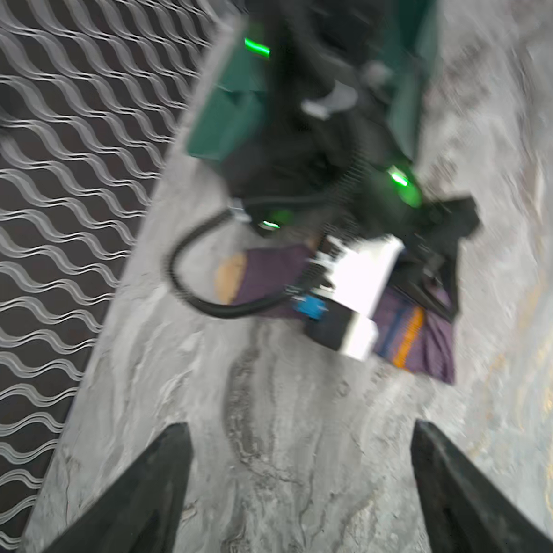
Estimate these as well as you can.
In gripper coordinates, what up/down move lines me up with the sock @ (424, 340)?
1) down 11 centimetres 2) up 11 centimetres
1
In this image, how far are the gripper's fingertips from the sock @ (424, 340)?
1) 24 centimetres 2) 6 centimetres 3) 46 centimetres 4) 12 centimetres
1
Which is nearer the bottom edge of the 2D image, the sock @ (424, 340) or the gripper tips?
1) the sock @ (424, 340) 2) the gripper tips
2
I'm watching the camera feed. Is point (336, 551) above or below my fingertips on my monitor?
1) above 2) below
2
